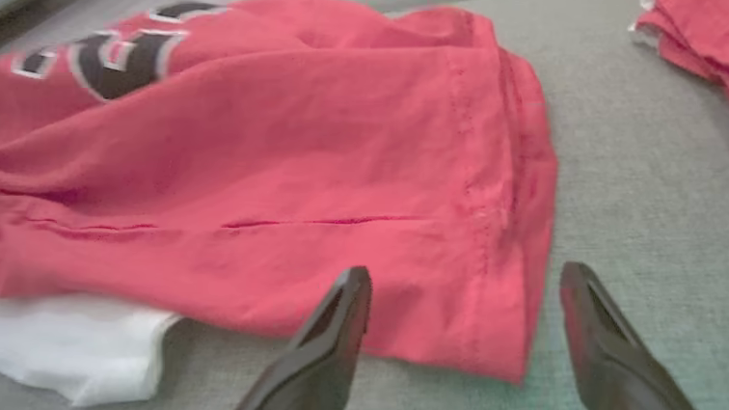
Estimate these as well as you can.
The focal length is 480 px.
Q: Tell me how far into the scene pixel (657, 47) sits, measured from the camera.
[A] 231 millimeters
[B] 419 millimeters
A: [A]
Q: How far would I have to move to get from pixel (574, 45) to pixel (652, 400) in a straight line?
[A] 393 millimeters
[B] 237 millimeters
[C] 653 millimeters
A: [B]
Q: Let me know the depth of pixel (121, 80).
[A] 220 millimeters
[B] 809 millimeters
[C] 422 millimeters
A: [A]
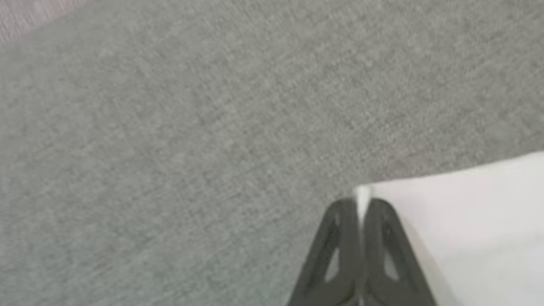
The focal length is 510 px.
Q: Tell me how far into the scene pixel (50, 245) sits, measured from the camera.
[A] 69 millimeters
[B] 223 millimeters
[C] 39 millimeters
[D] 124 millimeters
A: [D]
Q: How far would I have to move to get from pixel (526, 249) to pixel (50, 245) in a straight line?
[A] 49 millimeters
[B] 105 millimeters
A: [B]
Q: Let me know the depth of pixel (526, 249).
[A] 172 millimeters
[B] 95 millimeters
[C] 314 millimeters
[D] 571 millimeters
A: [B]
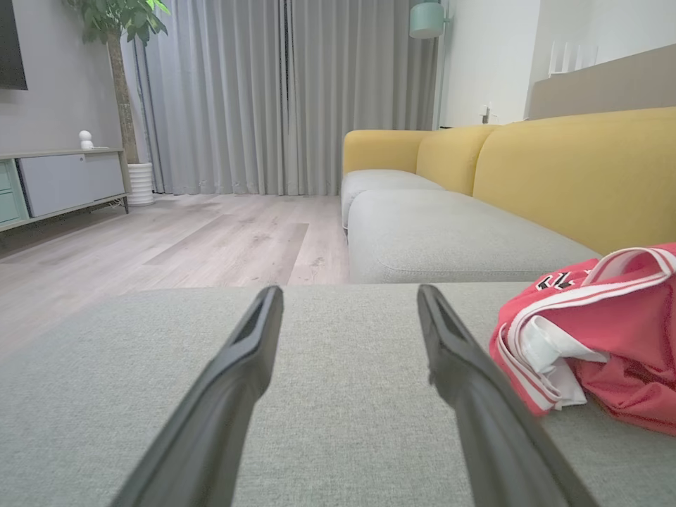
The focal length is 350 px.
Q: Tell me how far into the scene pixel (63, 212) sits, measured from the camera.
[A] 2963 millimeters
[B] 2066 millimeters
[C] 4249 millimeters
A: [B]
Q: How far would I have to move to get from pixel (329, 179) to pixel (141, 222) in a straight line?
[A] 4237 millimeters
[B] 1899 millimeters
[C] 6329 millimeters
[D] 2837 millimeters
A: [B]
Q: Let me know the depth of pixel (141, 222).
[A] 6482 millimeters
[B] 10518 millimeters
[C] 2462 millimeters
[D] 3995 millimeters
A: [C]
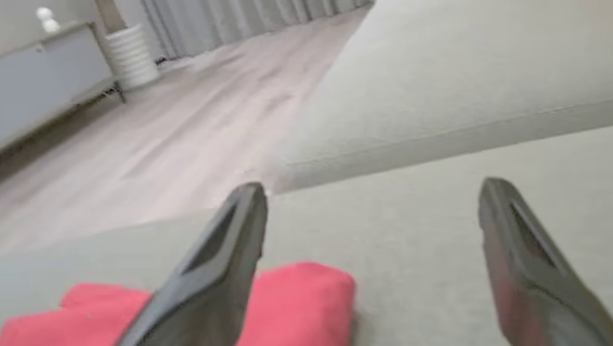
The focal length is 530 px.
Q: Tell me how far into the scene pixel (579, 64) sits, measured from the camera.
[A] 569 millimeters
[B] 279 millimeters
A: [A]
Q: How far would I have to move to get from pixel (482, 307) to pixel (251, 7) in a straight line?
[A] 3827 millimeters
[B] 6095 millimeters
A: [A]
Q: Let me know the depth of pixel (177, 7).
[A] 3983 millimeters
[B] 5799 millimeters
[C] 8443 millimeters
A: [A]
